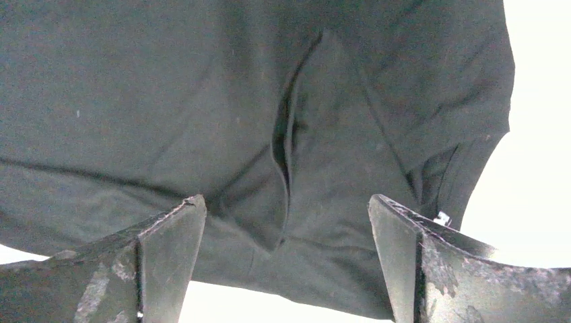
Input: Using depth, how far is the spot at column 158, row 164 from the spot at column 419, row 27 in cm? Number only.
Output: 24.6
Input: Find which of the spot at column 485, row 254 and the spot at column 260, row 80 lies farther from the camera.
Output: spot at column 260, row 80
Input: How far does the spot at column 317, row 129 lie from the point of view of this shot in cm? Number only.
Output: 23.6
